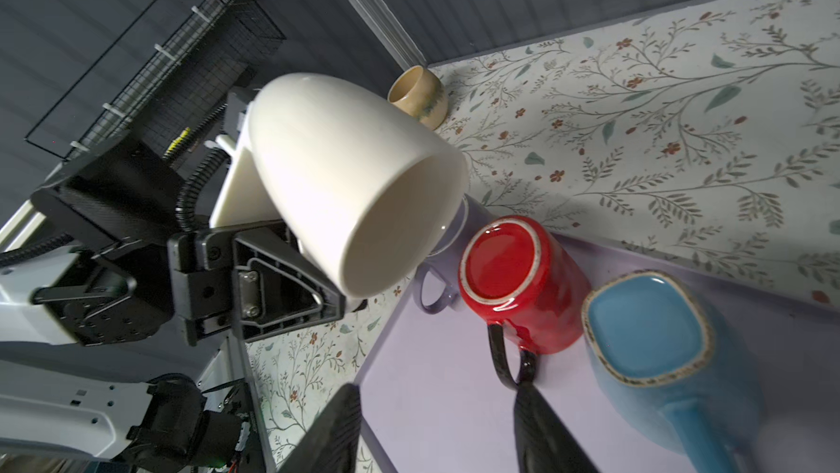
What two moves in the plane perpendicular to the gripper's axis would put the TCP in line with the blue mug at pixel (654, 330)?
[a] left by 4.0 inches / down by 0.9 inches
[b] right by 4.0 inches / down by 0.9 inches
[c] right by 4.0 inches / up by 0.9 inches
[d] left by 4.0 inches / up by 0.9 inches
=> b
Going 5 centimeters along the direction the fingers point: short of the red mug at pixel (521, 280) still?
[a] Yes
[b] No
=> a
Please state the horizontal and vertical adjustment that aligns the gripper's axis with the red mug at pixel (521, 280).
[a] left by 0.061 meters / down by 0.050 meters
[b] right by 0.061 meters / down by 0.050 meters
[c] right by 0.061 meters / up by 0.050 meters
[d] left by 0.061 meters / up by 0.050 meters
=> b
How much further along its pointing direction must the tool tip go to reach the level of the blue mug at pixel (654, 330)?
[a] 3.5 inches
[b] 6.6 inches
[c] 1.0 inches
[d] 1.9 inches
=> d
